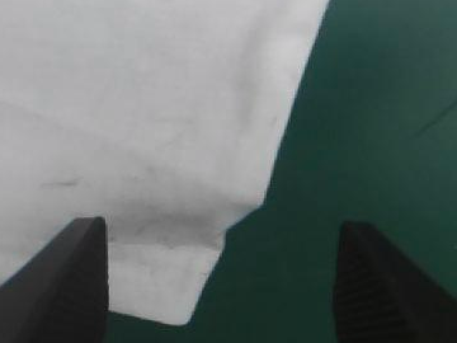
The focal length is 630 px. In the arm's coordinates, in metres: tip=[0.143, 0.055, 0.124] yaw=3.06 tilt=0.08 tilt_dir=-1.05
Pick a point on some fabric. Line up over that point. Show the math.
Fabric: pixel (65, 18)
Going straight down, the gripper lands at: (228, 167)
Gap right in the picture ≈ -0.042 m
Gap up in the picture ≈ 0.040 m
Picture right, in the arm's axes = (cos(yaw), sin(yaw)) = (cos(3.06), sin(3.06)) = (-0.997, 0.082)
Picture up, in the arm's axes = (-sin(yaw), cos(yaw)) = (-0.082, -0.997)
Move = gap right × picture right + gap up × picture up = -0.042 × (-0.997, 0.082) + 0.040 × (-0.082, -0.997) = (0.039, -0.043) m
Goal = tip + move = (0.143, 0.055) + (0.039, -0.043) = (0.182, 0.012) m
Length of the move = √(0.039² + (-0.043)²) = 0.058 m
Lined up before moving (within 0.02 m)? 0.058 ≥ 0.02, so no
